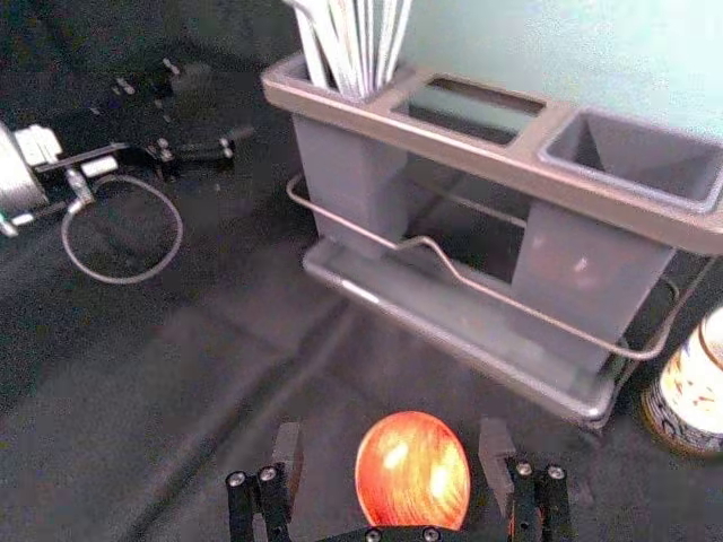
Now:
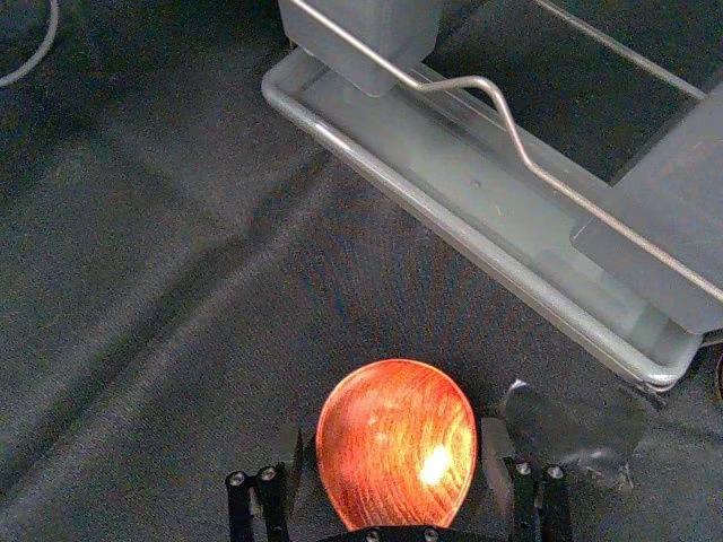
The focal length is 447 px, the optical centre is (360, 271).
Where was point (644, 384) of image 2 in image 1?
[584, 423]
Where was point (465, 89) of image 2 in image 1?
[433, 252]
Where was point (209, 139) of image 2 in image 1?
[270, 298]
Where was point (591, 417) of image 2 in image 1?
[554, 451]
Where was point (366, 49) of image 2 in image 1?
[366, 232]
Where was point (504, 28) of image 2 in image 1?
[454, 215]
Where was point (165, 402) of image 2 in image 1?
[247, 470]
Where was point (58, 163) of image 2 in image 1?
[171, 321]
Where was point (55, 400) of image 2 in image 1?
[169, 475]
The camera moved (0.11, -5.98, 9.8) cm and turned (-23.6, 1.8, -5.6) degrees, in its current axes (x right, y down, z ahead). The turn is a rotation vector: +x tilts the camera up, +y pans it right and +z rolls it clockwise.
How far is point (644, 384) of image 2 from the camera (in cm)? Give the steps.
Same point in image 1: (584, 423)
Lens distortion: small
Without the rotation = (584, 423) rotated by (23.6, -1.8, 5.6) degrees = (548, 252)
Parallax in y = 252 - 384 = -132 px
Pixels from centre = 252 - 271 = -19 px
Depth = (focal length * move down - pixels from centre * move ahead) / parallax = (447 * (-5.98) - (-19) * 9.8) / (-132) = (-2673.06 - (-186.2)) / (-132) = -2486.86 / (-132) = 18.8 cm
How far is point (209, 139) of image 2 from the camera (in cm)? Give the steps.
Same point in image 1: (270, 298)
Lens distortion: small
Without the rotation = (270, 298) rotated by (23.6, -1.8, 5.6) degrees = (256, 96)
Parallax in x = 256 - 209 = 47 px
Pixels from centre = 256 - 360 = -104 px
Depth = (focal length * move right - pixels from centre * move ahead) / parallax = (447 * 0.11 - (-104) * 9.8) / 47 = (49.17 - (-1019.2)) / 47 = 1068.37 / 47 = 22.7 cm
